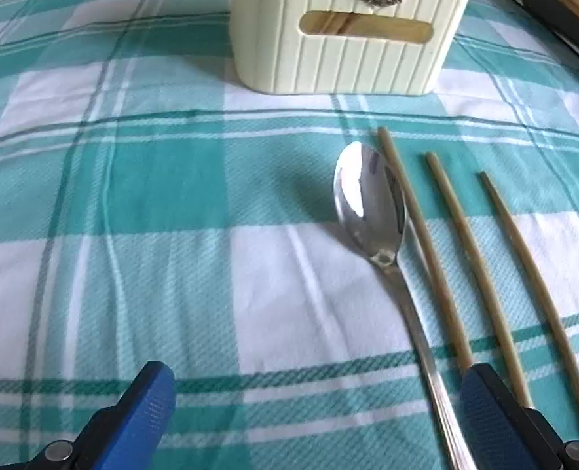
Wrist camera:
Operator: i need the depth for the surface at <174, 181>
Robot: 21.7cm.
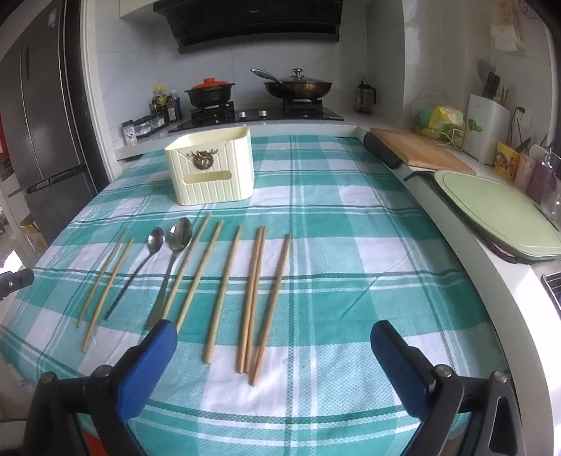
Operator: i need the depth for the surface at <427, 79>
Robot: 70.2cm.
